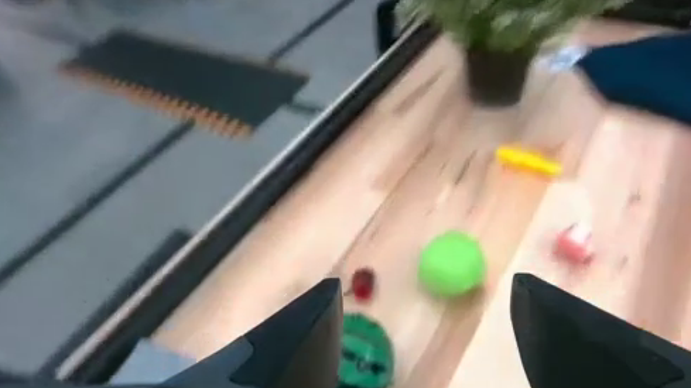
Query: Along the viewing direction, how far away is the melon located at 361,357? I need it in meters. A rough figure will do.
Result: I'd estimate 0.28m.
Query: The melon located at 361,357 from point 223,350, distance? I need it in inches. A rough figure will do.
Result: ~9in
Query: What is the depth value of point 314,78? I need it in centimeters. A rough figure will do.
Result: Depth: 229cm.
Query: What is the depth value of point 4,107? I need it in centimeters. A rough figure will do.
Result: Approximately 246cm.
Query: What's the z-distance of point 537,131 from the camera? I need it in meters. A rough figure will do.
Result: Point 537,131 sits about 0.48m away.
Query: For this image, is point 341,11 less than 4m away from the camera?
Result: Yes
